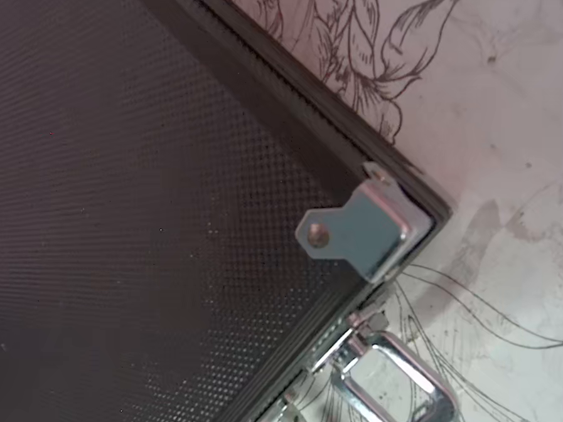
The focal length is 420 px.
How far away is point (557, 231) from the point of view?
5.15 inches

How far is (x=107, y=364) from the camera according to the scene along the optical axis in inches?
6.09

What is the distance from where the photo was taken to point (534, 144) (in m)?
0.133

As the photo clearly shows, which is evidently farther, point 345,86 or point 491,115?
point 345,86

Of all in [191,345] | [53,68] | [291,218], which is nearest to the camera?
[291,218]

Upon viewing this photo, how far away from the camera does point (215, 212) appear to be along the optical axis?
12.0 cm

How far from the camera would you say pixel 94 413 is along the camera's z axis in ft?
0.534

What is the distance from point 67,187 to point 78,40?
4.8 cm

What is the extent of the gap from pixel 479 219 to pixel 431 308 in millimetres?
33

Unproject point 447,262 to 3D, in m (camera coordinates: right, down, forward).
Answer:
(0.057, 0.017, 0.148)

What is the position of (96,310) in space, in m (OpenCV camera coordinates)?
(-0.070, 0.035, 0.155)

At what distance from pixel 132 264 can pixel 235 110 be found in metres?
0.064

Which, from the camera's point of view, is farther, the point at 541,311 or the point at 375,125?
the point at 375,125

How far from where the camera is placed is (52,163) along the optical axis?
0.161 meters

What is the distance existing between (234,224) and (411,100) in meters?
0.077

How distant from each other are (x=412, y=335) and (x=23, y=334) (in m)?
0.171

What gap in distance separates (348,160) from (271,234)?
2.6cm

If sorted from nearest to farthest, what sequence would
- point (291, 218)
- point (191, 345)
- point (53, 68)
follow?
point (291, 218), point (191, 345), point (53, 68)

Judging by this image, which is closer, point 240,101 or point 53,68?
point 240,101

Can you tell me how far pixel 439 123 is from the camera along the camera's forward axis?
5.79 inches

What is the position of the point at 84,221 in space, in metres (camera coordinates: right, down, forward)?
(-0.073, 0.004, 0.154)

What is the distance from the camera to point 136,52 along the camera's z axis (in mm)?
132

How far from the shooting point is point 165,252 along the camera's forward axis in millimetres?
133
